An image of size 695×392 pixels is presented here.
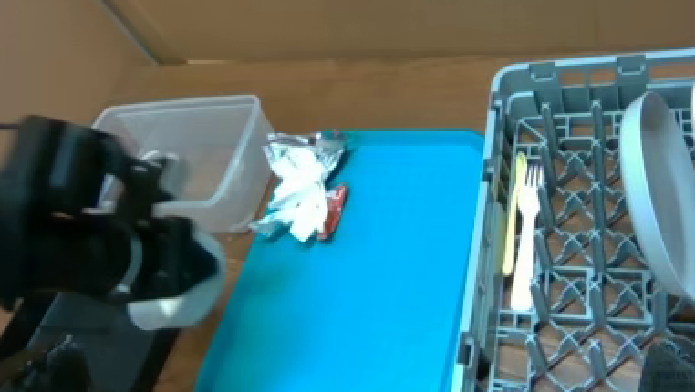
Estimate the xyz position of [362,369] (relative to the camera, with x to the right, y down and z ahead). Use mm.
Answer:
(17, 188, 662)

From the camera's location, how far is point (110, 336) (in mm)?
820

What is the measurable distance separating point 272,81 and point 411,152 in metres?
0.330

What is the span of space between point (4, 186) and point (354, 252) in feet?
1.384

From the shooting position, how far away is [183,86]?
110.8 cm

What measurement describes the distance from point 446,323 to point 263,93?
0.530m

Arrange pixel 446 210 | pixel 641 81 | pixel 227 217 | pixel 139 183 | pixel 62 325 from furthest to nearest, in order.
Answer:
pixel 62 325 → pixel 227 217 → pixel 446 210 → pixel 641 81 → pixel 139 183

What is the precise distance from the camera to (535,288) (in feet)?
1.919

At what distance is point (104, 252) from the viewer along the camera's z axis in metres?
0.464

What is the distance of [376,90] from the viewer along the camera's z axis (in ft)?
2.953

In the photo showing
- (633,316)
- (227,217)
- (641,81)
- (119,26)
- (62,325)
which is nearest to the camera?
(633,316)

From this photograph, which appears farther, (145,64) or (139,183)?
(145,64)

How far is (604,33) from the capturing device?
74.7 centimetres

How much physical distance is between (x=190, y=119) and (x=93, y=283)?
499 mm

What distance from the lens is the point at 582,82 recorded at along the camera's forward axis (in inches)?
26.11

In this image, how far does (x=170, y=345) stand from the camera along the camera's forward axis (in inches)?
30.74

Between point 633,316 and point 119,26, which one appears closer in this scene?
point 633,316

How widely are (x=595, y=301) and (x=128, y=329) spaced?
1.940 feet

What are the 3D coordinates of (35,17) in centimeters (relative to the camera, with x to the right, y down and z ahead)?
(-55.2, -31.7, 103.5)

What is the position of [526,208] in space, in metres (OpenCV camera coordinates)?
(0.194, 0.013, 0.638)

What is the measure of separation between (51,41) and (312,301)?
72.5cm

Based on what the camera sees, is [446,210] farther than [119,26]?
No

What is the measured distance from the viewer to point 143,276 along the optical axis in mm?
497
